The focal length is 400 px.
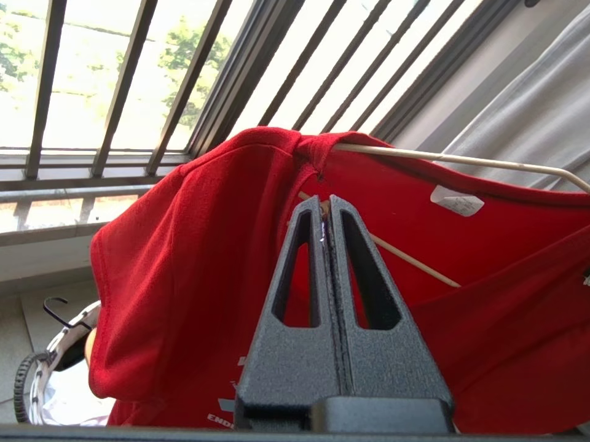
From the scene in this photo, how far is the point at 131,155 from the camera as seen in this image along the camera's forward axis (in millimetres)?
978

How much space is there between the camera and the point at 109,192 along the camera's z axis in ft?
3.01

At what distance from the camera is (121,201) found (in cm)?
93.3

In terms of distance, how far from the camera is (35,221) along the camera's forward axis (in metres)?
0.79

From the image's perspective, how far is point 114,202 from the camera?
92.0cm

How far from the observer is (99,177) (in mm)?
909

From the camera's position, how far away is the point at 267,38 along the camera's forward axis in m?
0.93

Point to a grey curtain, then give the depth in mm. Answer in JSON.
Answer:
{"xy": [583, 104], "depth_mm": 424}

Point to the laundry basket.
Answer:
[55,340]

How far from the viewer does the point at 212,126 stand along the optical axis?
3.509 feet
